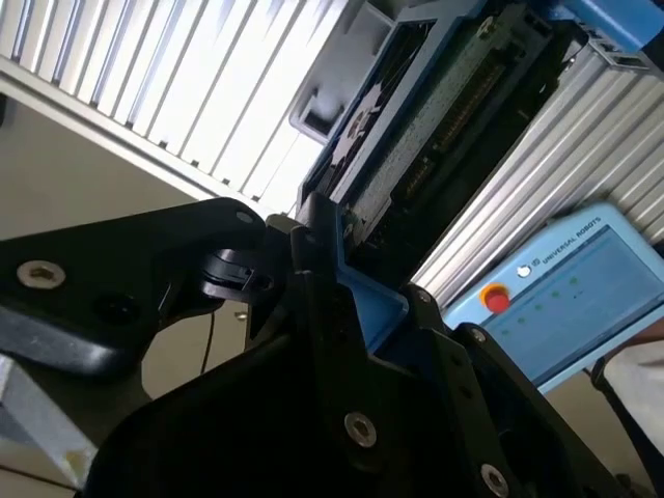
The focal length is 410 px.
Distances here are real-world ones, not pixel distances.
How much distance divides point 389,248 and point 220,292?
0.057 metres

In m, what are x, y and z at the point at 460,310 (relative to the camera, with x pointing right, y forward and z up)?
(0.171, 0.543, -0.083)

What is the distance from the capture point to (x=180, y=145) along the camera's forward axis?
46.3cm

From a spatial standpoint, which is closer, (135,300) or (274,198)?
(135,300)

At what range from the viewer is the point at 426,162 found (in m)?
0.126

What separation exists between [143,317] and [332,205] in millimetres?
86

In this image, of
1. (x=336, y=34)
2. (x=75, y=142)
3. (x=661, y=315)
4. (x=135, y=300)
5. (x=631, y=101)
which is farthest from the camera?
(x=75, y=142)

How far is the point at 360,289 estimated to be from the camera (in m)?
0.119

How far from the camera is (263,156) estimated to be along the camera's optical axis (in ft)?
1.541

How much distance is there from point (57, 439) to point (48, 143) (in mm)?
1479

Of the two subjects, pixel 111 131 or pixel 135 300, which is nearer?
pixel 135 300

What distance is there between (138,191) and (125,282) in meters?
1.387

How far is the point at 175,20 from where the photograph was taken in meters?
0.404

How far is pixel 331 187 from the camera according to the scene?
175mm

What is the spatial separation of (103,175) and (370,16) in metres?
1.175

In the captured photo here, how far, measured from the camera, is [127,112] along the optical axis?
0.445m

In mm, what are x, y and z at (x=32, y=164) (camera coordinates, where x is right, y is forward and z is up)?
(-938, 1276, 263)

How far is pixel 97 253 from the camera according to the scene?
7.6 cm

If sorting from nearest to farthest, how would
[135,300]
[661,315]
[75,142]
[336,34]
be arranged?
[135,300] → [336,34] → [661,315] → [75,142]

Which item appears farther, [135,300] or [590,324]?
[590,324]

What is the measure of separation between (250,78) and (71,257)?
15.83 inches

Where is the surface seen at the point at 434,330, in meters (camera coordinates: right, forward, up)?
(0.027, 0.106, -0.021)

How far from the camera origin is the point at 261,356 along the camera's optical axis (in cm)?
7.9
